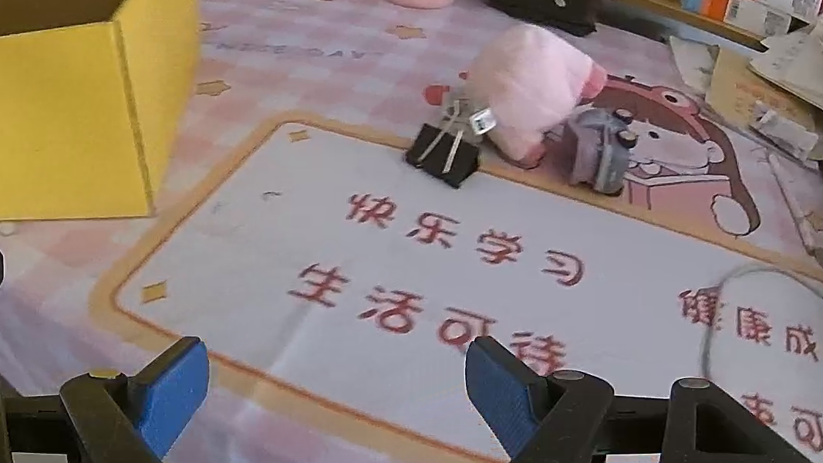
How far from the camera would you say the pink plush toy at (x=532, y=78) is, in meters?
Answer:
Around 0.327 m.
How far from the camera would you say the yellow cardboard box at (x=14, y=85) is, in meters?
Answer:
Around 0.253 m.
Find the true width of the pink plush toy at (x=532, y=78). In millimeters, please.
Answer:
About 68 mm.
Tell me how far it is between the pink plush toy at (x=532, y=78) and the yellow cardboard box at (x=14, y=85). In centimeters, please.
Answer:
About 29.0 cm apart.
